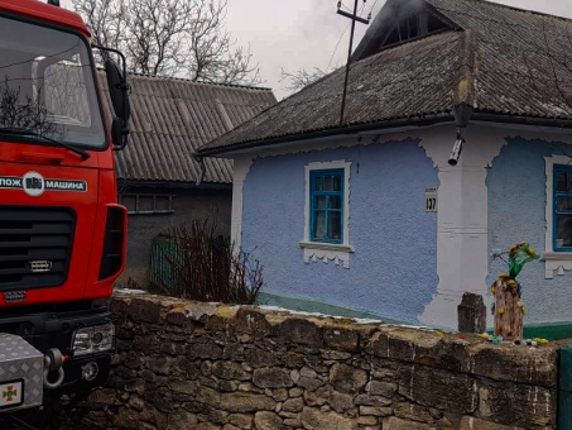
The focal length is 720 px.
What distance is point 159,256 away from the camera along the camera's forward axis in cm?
1533

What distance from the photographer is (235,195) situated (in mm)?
13619

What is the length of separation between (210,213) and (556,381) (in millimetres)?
13854

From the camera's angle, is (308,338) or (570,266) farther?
(570,266)

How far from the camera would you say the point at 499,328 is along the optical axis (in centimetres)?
689

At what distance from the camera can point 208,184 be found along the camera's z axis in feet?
54.8

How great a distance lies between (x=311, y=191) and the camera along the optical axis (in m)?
11.4

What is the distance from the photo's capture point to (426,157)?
918 cm

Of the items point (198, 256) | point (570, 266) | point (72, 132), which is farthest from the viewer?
point (570, 266)

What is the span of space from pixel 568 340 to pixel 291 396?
20.0ft

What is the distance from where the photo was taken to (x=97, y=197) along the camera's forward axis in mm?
4363

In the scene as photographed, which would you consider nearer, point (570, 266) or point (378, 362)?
point (378, 362)

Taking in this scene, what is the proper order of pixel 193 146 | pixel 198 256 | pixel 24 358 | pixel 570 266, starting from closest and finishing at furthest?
pixel 24 358, pixel 198 256, pixel 570 266, pixel 193 146

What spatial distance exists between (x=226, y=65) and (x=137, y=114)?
12.6 m

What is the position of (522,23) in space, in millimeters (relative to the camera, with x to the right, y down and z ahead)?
(4338, -3516, 12938)

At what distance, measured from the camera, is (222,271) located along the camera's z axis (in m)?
8.00

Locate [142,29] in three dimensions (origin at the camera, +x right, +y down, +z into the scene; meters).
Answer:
(-5.84, -7.52, 28.74)

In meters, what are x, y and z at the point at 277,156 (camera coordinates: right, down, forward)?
(-0.15, -1.01, 12.27)

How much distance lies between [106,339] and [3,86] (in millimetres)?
1617

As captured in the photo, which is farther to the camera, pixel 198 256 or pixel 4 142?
pixel 198 256

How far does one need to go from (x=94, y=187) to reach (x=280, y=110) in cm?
939

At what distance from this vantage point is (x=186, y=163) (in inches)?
671

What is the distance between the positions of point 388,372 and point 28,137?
248 centimetres
